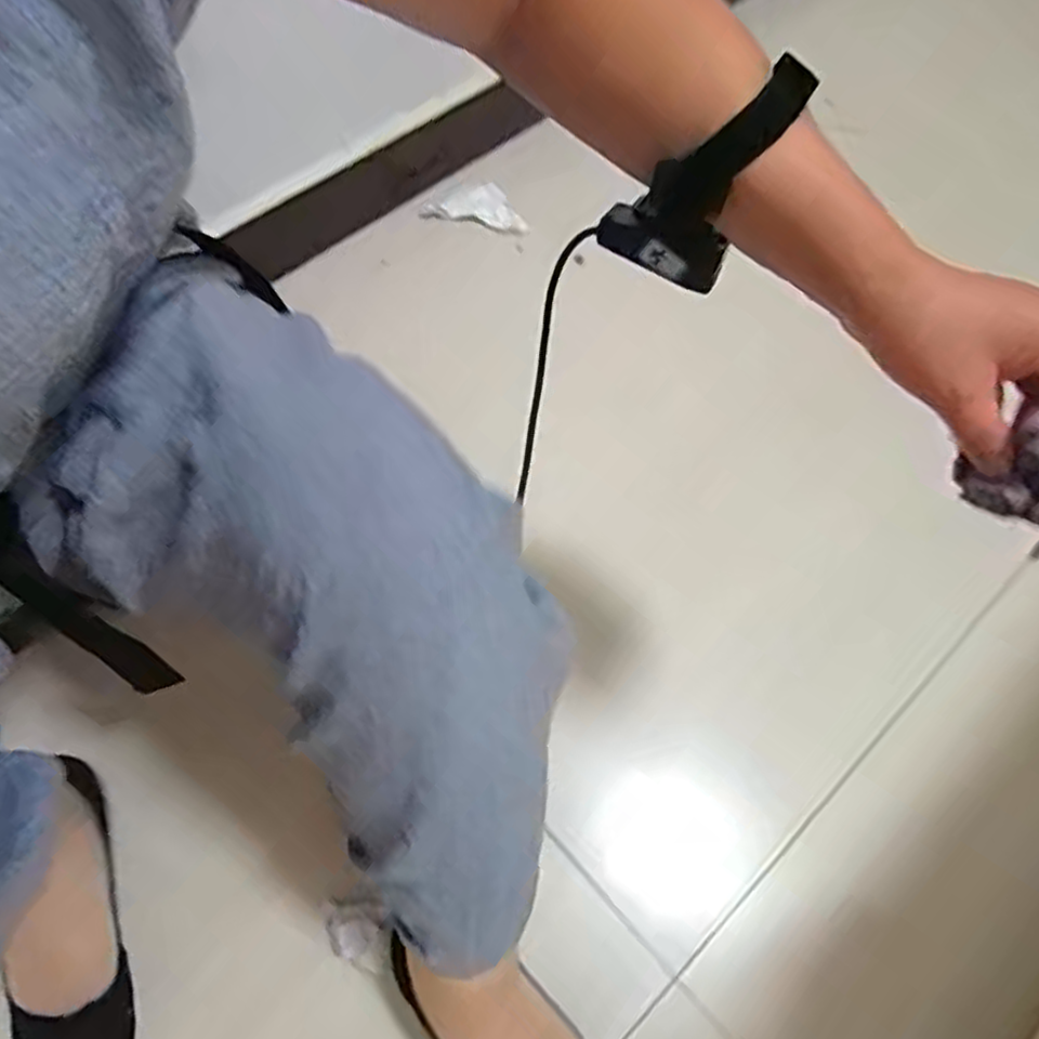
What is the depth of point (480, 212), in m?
0.892
